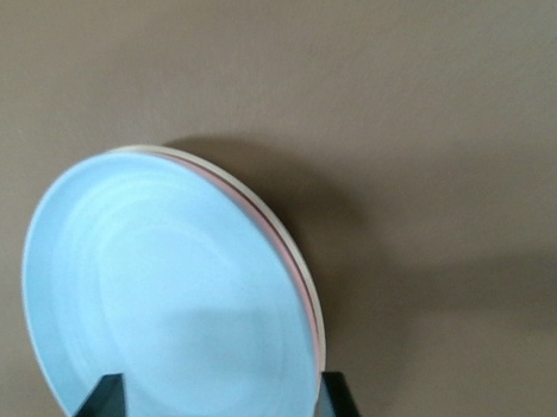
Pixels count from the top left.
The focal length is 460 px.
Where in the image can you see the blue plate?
167,317
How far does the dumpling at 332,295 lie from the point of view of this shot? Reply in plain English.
I don't see the dumpling anywhere in the frame.
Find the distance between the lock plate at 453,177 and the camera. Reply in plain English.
This photo doesn't show any lock plate.
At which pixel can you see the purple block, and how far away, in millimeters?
This photo doesn't show any purple block.
